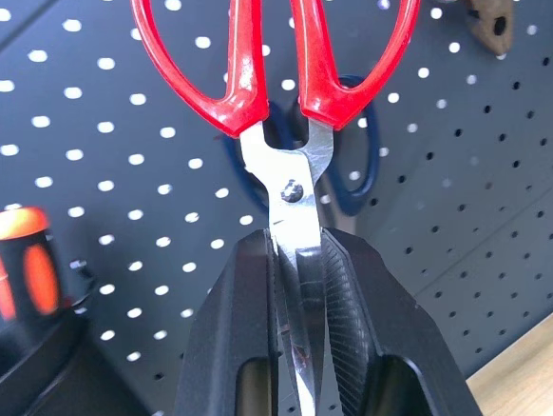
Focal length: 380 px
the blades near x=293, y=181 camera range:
9.8 centimeters.
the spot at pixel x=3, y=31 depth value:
17.0 centimeters.
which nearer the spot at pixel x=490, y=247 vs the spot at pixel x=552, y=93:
The spot at pixel x=552, y=93.
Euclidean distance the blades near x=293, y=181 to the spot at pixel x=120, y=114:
13.1 centimeters.
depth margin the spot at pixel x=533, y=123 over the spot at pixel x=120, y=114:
5.9 centimeters.
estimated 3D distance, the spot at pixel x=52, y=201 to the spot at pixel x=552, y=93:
30.8 centimeters.
